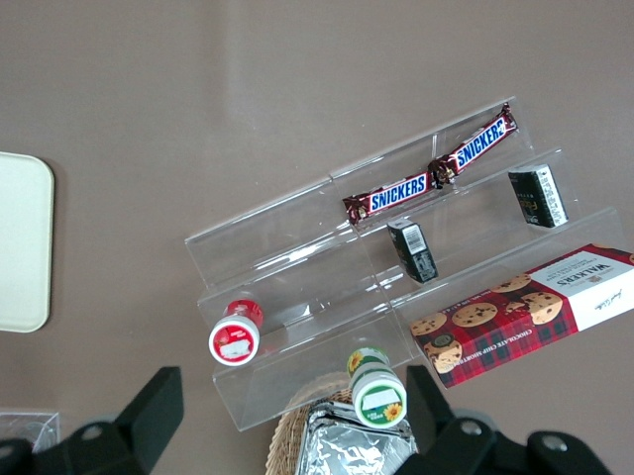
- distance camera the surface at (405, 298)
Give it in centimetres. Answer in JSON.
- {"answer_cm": 45.7}
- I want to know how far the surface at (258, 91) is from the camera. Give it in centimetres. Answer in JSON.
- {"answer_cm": 55.5}
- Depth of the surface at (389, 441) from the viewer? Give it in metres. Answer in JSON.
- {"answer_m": 0.547}
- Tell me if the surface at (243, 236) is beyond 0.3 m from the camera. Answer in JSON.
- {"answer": true}
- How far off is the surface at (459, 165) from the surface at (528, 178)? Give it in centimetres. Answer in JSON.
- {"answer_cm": 8.3}
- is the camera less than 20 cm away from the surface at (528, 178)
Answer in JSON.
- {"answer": false}
